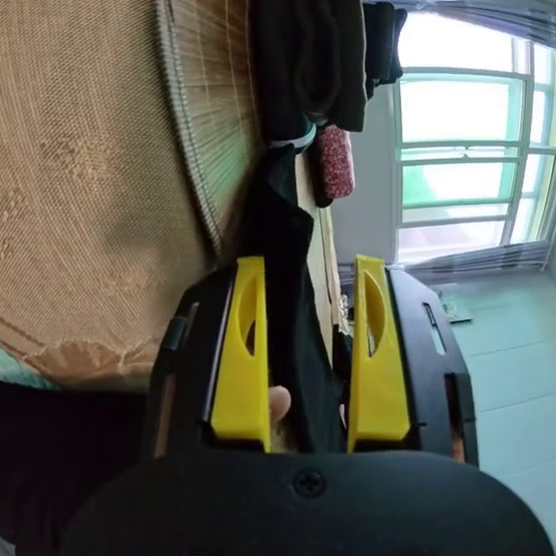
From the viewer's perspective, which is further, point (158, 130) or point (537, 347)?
point (537, 347)

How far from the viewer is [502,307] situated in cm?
271.5

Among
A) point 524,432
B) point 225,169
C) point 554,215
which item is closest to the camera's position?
point 225,169

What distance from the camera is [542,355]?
6.821ft

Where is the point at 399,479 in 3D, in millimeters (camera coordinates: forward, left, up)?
(45, -23, -41)

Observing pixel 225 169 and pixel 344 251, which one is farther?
pixel 344 251

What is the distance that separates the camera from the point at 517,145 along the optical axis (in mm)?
2235

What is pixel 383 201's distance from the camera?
9.426 ft

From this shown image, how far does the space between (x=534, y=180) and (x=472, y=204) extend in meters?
0.952

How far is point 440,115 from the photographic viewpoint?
2.339 metres

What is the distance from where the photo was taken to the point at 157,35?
118 millimetres

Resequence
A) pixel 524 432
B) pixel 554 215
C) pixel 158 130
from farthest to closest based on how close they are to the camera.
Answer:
pixel 554 215 → pixel 524 432 → pixel 158 130

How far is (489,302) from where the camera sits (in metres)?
2.840

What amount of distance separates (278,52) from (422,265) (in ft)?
11.485

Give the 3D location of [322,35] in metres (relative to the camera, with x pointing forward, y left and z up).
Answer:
(0.251, -0.045, 0.281)

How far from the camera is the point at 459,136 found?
241.7cm

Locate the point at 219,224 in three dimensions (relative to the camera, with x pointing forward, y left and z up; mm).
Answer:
(218, 47, 42)

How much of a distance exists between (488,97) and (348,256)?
97.37 inches

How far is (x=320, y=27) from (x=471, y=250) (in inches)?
146.37

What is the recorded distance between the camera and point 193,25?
0.480 feet

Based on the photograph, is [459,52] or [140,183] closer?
[140,183]

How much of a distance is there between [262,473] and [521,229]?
171.98 inches

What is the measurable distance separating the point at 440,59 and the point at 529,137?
1402 mm
